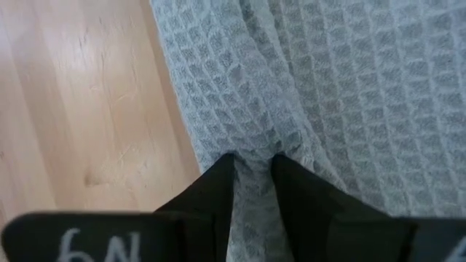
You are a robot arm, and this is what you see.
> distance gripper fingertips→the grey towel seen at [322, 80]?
approx 49 millimeters
